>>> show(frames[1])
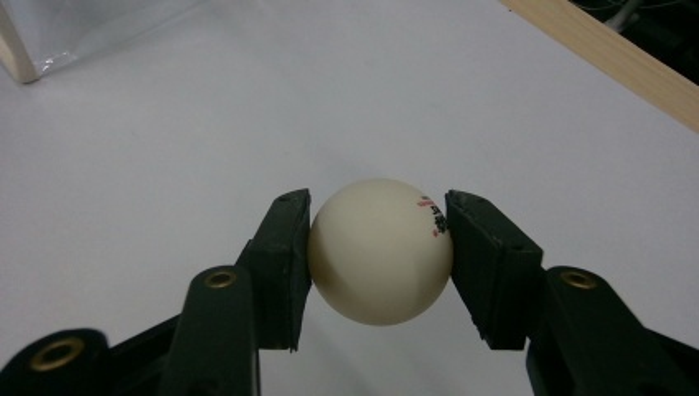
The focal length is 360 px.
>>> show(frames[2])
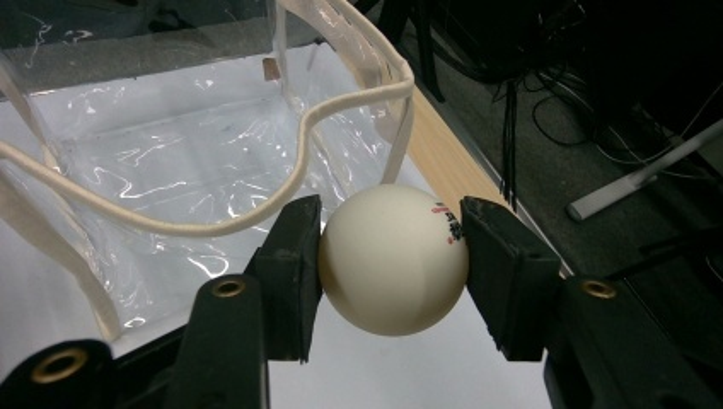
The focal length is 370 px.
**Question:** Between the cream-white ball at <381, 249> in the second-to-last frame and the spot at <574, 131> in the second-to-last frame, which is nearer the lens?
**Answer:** the cream-white ball at <381, 249> in the second-to-last frame

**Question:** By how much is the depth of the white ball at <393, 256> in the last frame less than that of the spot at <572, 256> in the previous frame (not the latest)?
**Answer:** 11.6 cm

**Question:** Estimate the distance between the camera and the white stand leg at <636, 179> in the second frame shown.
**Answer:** 137.1 cm

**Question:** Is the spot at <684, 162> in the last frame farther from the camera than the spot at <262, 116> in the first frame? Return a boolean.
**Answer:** true

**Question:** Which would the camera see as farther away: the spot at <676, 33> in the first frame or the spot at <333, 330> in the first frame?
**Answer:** the spot at <676, 33> in the first frame

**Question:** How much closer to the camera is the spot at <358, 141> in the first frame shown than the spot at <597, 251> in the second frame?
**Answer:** 101.2 cm

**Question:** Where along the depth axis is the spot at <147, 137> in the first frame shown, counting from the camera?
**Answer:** 21.0 cm

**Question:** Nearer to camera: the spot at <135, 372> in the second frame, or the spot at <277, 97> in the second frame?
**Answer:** the spot at <135, 372> in the second frame

